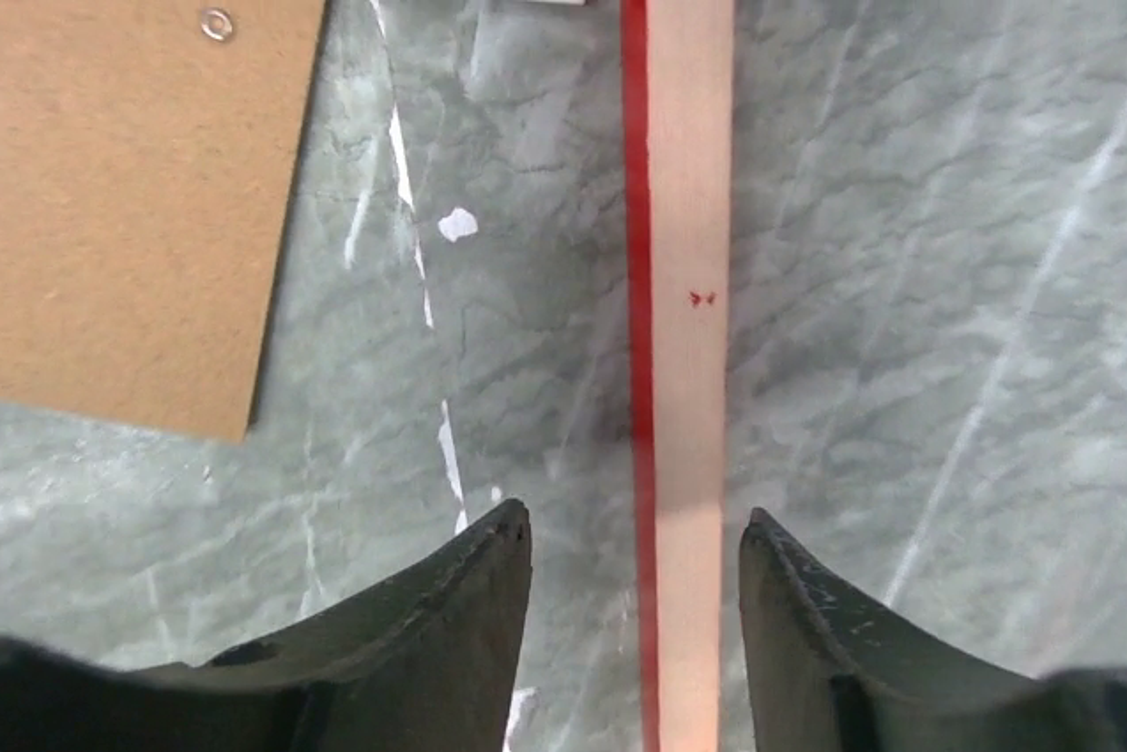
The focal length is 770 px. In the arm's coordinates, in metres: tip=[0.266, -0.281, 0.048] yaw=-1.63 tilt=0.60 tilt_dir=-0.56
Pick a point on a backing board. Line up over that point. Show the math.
Backing board: pixel (98, 197)
Where the gripper would land: (597, 455)
Error right in the picture ≈ -0.087 m
Error up in the picture ≈ 0.060 m
Picture right, in the arm's axes = (cos(yaw), sin(yaw)) = (cos(-1.63), sin(-1.63)) = (-0.059, -0.998)
Picture up, in the arm's axes = (-sin(yaw), cos(yaw)) = (0.998, -0.059)
Move = error right × picture right + error up × picture up = -0.087 × (-0.059, -0.998) + 0.060 × (0.998, -0.059) = (0.065, 0.083) m
Goal = tip + move = (0.266, -0.281) + (0.065, 0.083) = (0.331, -0.198) m
Length of the move = √(0.065² + 0.083²) = 0.105 m
Lined up before moving (within 0.02 m)? 0.105 ≥ 0.02, so no
